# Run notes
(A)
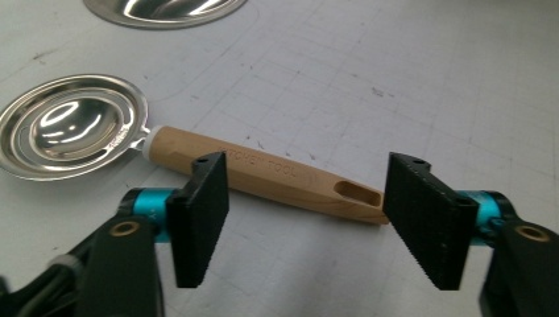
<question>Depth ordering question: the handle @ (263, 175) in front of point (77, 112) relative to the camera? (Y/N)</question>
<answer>Y</answer>
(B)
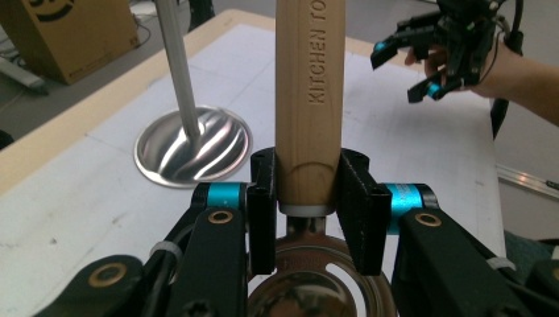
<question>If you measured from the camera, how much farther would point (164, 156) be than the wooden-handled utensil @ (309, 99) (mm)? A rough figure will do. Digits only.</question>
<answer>252</answer>
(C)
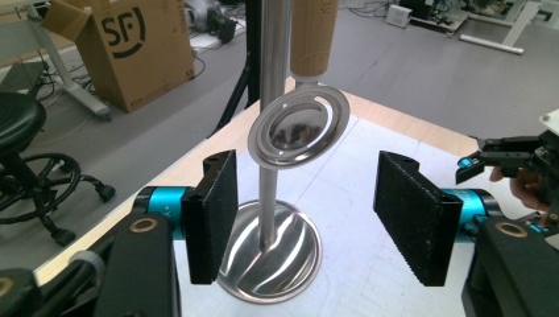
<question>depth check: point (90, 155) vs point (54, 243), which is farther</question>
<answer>point (90, 155)</answer>
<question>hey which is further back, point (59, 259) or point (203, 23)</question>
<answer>point (203, 23)</answer>
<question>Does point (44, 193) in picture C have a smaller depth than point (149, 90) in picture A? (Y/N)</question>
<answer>N</answer>
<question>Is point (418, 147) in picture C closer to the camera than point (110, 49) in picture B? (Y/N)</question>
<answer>Y</answer>
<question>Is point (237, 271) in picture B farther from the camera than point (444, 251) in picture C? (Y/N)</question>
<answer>N</answer>
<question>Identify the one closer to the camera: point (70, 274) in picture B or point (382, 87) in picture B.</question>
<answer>point (70, 274) in picture B</answer>
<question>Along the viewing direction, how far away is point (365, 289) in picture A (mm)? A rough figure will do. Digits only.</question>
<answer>123</answer>
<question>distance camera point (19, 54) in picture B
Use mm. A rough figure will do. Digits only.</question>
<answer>1523</answer>
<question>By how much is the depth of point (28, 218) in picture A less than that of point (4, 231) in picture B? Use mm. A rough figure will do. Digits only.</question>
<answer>144</answer>
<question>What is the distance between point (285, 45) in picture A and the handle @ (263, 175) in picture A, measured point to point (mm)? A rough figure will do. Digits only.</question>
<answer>127</answer>
